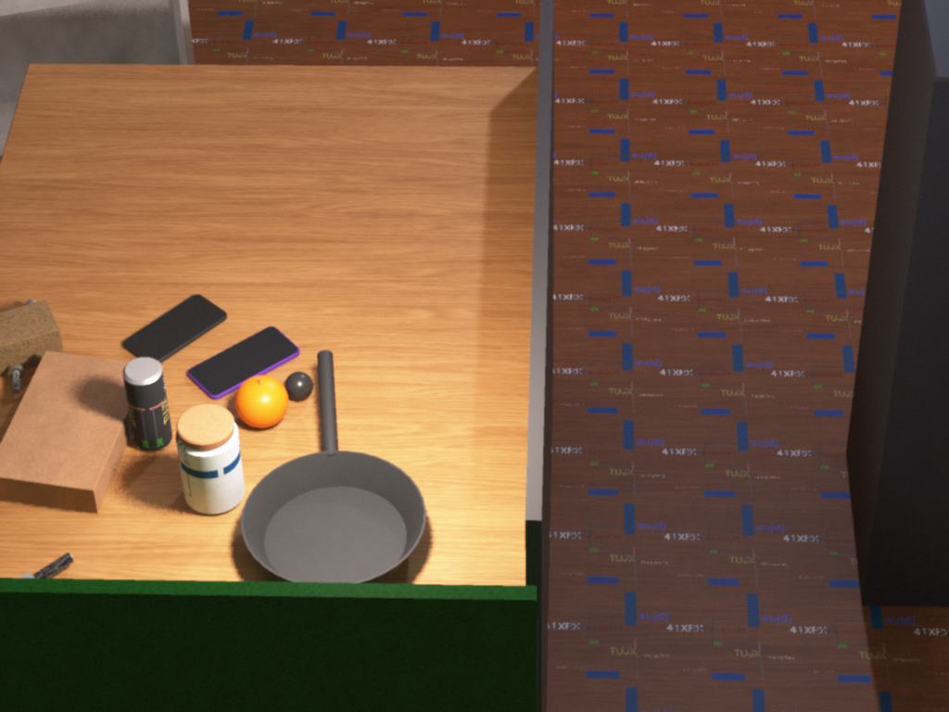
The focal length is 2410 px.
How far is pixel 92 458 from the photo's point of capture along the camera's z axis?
320.5cm

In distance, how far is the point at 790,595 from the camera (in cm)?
397.0

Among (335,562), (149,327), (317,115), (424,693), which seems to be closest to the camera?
(424,693)

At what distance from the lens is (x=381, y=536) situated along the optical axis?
3149 mm

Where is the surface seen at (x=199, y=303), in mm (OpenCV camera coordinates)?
(-396, -76, 3479)

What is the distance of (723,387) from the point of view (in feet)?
14.203

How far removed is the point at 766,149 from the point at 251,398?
1852mm

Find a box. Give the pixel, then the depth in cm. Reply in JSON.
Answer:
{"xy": [67, 434], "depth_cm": 323.9}

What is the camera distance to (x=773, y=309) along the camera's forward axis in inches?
176.23

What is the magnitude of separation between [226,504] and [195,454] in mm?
103

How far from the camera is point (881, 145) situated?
15.819 ft

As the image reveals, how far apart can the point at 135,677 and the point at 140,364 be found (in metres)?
0.651

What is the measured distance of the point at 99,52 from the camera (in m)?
4.424

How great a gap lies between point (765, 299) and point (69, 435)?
1675 millimetres

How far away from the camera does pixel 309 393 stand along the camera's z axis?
3.326 meters

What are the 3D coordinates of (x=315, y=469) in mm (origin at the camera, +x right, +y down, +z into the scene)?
(-211, 151, 3207)

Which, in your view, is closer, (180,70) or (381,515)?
(381,515)

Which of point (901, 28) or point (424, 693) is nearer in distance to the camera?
point (424, 693)
